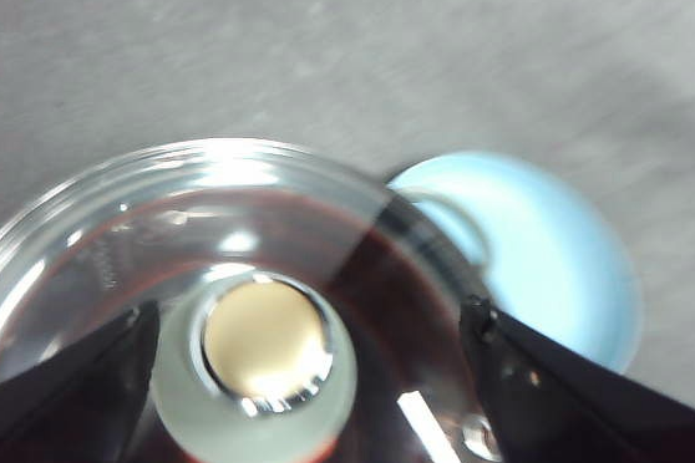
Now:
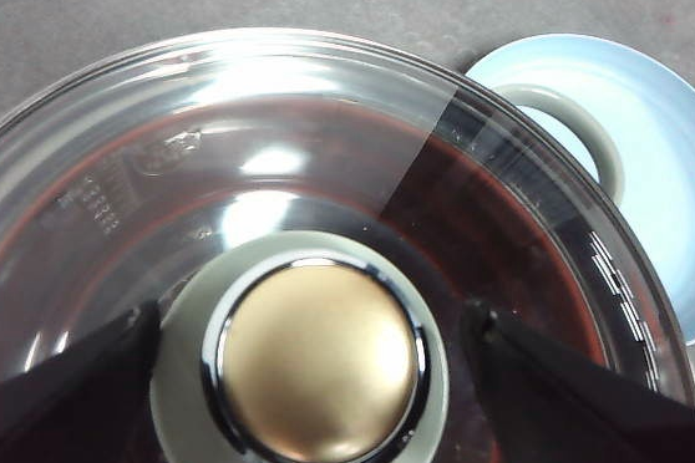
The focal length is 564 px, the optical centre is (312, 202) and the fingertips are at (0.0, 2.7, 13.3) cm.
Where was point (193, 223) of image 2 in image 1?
[176, 285]
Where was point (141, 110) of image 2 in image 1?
[143, 193]
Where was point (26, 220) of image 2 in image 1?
[51, 272]
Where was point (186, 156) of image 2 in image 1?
[174, 231]
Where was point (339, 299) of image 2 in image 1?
[280, 302]
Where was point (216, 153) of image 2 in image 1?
[197, 231]
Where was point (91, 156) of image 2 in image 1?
[103, 225]
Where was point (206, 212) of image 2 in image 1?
[186, 277]
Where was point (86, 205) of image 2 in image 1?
[95, 263]
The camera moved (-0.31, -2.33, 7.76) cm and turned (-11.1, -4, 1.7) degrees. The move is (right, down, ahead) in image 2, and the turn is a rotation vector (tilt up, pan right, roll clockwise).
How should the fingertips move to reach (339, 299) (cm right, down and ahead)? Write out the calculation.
Match in image 1: (280, 302)
Lens distortion: small
Corrected for the turn = (280, 302) rotated by (11.1, 4, -1.7) degrees = (321, 192)
Disparity in y = 192 - 299 = -107 px
Pixels from centre = 192 - 202 = -10 px
Depth = (focal length * move down - pixels from centre * move ahead) / disparity = (564 * (-2.33) - (-10) * 7.76) / (-107) = (-1314.12 - (-77.6)) / (-107) = -1236.52 / (-107) = 11.6 cm
Right of the camera = (x - centre x) * depth / focal length = (339 - 312) * 11.6 / 564 = 0.6 cm
Down from the camera = (y - centre y) * depth / focal length = (299 - 202) * 11.6 / 564 = 2.0 cm
Offset = (right, down, depth) - fingertips = (0.6, 2.0, 11.6) - (0.0, 2.7, 13.3) = (0.6, -0.7, -1.7) cm
Between the fingers? maybe
